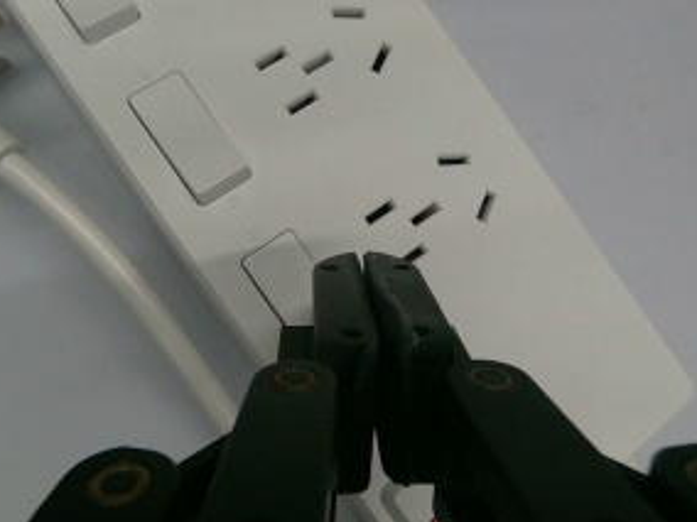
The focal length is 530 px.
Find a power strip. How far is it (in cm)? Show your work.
Position in the image: (310, 140)
Opposite edges: (211, 303), (494, 105)
Apparent span = √((494 - 211)² + (303 - 105)²) = 345 px
Real span ≈ 8.4 cm
Distance = focal length × real span / apparent span = 530 × 8.4 / 345 = 12.9 cm
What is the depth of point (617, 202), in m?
0.160
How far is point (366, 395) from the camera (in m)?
0.078
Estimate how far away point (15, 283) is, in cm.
13.1
